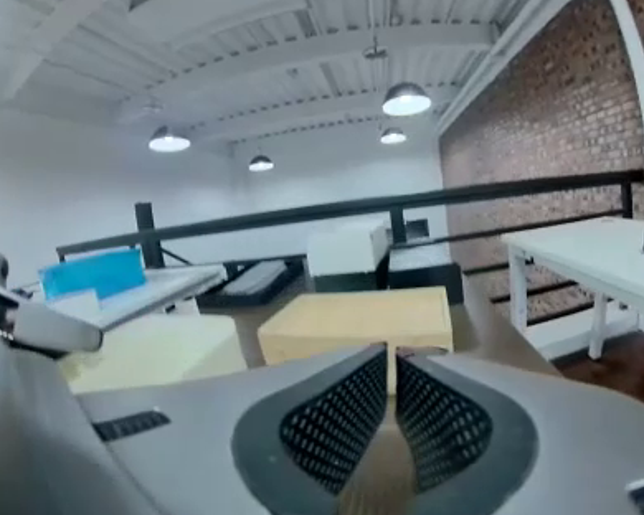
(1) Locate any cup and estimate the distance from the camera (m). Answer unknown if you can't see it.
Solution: unknown
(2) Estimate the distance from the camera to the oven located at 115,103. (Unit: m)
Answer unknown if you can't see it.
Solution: unknown
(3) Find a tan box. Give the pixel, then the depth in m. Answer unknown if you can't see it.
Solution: 355,322, 0.30 meters
